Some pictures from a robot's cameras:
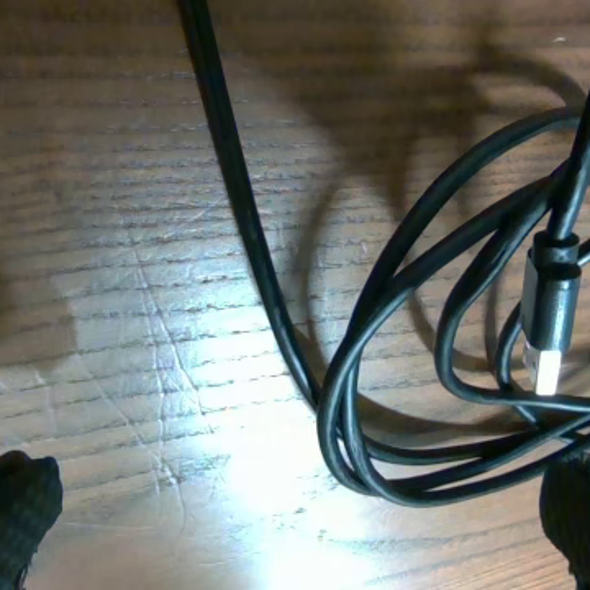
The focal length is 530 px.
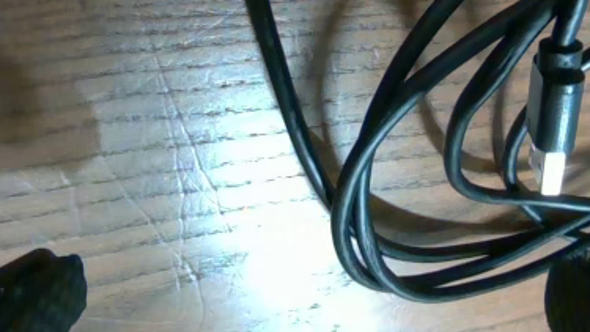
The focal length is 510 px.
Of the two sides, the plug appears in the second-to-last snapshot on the right.
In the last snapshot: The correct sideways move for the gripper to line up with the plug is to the right.
